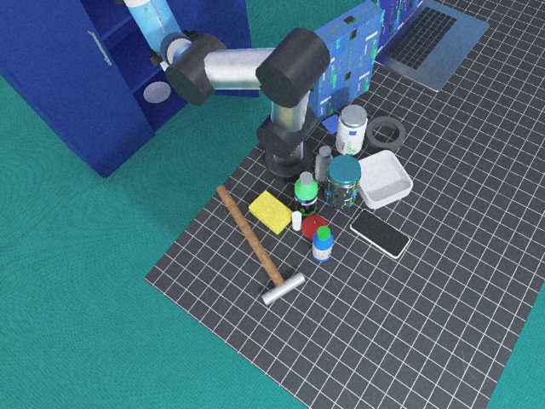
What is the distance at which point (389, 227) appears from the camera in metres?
1.033

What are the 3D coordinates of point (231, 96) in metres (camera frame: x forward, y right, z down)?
(2.171, -0.222, -0.578)

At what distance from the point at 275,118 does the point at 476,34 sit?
820 mm

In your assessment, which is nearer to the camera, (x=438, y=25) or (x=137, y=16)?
(x=137, y=16)

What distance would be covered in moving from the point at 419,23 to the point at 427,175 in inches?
22.27

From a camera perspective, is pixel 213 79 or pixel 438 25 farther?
pixel 438 25

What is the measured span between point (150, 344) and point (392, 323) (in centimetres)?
108.6

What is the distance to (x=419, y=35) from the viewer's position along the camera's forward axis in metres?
1.305

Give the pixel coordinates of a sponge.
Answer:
[271, 212]

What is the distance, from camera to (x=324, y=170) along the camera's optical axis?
41.12 inches

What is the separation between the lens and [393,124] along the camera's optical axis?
1155 mm

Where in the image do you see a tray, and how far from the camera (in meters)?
(382, 180), 1.099 meters

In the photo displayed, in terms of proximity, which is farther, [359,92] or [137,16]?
[359,92]

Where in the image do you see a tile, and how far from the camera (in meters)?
(331, 123), 1.191 meters

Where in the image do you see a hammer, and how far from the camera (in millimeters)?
(261, 252), 1010 millimeters

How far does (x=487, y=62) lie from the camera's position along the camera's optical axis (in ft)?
4.111

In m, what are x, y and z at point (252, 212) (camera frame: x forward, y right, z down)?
(1.067, -0.053, 0.021)

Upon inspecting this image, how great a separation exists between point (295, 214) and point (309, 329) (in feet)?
0.903

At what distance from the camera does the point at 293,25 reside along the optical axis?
2371mm

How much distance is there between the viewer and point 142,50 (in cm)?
192.0

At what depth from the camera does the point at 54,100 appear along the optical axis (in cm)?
153.4
